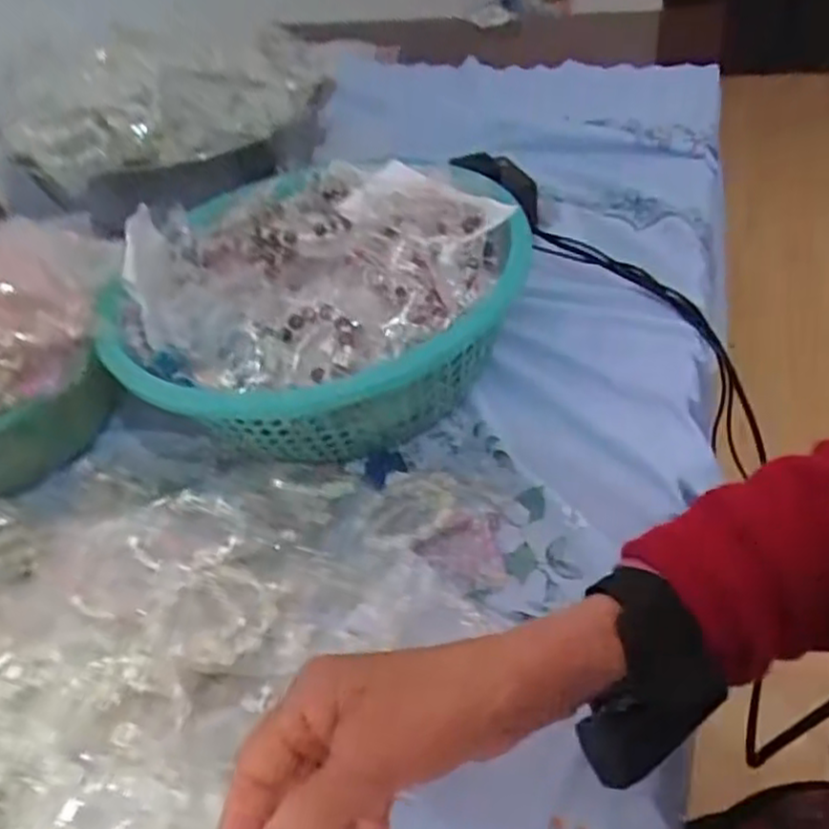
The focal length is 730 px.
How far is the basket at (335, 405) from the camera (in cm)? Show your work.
Opposite edges: (98, 305), (523, 286)
Real size ≈ 31.1 cm
Size in the image = √((523 - 98)² + (305 - 286)²) = 425 px
Depth = focal length × real size / size in the image = 730 × 31.1 / 425 = 53.4 cm
